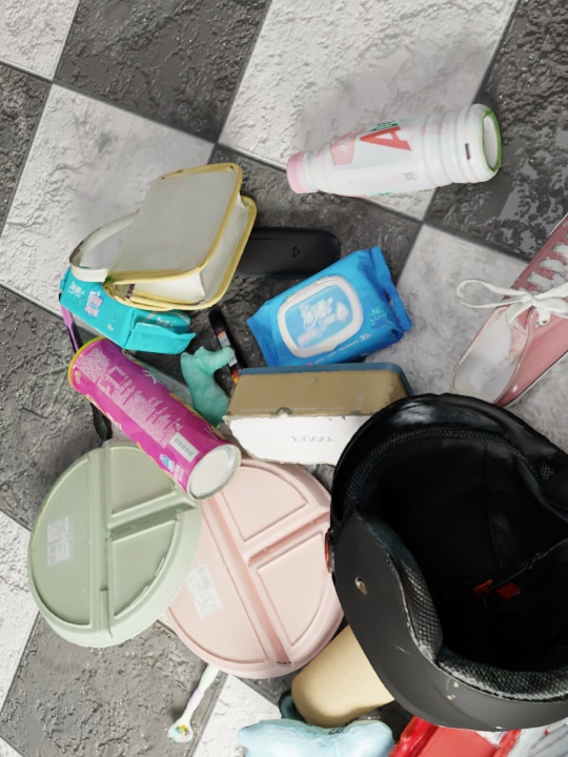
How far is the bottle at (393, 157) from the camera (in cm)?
90.0
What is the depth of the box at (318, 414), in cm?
90.7
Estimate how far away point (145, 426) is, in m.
0.975
